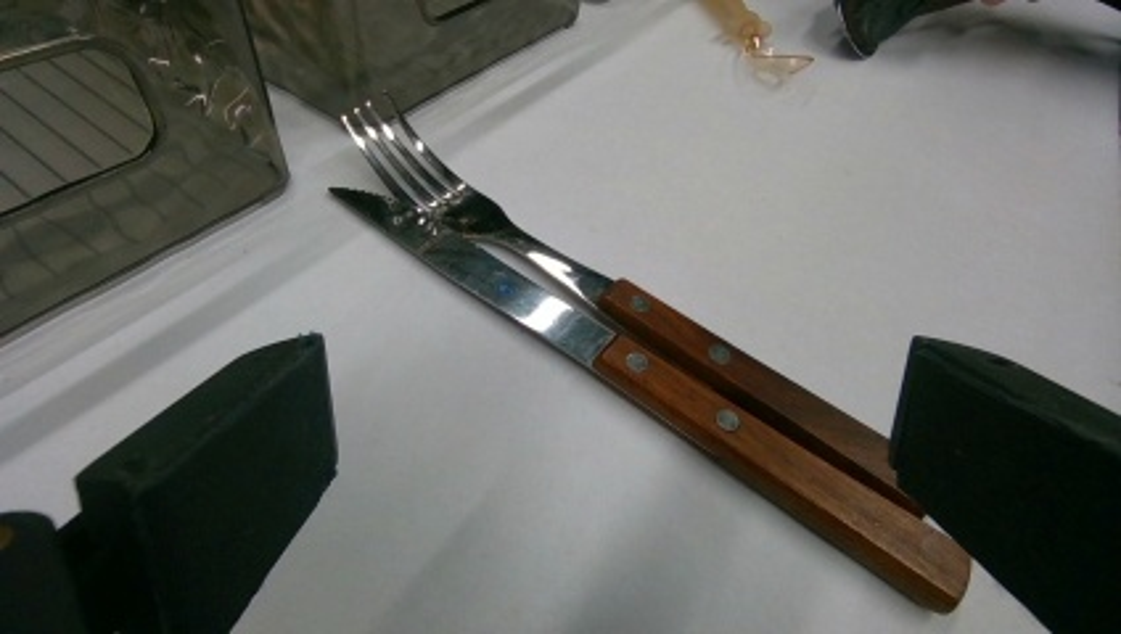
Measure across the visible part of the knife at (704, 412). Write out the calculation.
True size ≈ 18.1 cm
Opposite edges: (406, 206), (962, 591)
Size in the image = √((962 - 406)² + (591 - 206)²) = 676 px
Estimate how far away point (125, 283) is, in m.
0.16
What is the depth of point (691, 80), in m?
0.27
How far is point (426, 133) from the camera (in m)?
0.22
